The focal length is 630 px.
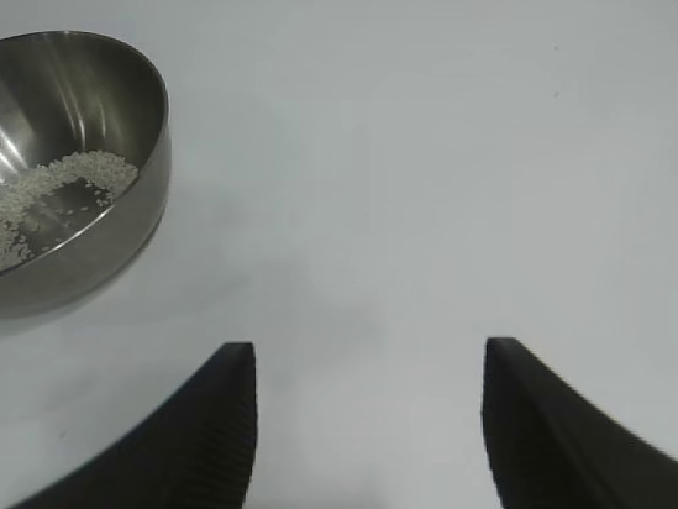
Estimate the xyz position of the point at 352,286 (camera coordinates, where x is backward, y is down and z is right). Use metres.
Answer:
(-0.396, 0.020, 0.009)

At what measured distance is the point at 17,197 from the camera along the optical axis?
1.511 ft

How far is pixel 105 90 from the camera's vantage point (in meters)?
0.452

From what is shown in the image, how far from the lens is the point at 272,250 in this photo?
418 mm

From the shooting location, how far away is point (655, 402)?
335 millimetres

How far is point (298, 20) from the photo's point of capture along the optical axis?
58.0 centimetres

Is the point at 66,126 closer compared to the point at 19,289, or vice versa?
the point at 19,289

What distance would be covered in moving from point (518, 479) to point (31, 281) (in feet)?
0.996

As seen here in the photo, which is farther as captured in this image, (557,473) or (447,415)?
(447,415)

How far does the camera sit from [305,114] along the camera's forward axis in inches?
19.62

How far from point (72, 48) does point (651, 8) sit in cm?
47.7

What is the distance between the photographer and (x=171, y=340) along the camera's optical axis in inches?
15.11

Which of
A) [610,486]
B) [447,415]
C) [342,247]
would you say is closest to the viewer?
[610,486]

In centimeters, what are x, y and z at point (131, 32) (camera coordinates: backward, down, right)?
(-58.9, -20.6, -19.2)

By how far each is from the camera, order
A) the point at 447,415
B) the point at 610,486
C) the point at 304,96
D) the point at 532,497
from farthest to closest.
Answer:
1. the point at 304,96
2. the point at 447,415
3. the point at 532,497
4. the point at 610,486

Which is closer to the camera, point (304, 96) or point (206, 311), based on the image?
point (206, 311)

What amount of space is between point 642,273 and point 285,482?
0.241 metres

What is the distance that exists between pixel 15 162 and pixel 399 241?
28.3cm

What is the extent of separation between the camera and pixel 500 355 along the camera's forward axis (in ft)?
0.355

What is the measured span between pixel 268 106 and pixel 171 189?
0.108m

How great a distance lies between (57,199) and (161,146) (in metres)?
0.136

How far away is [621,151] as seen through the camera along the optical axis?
1.459 feet

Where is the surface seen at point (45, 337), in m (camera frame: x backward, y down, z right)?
(-0.393, 0.050, -0.177)
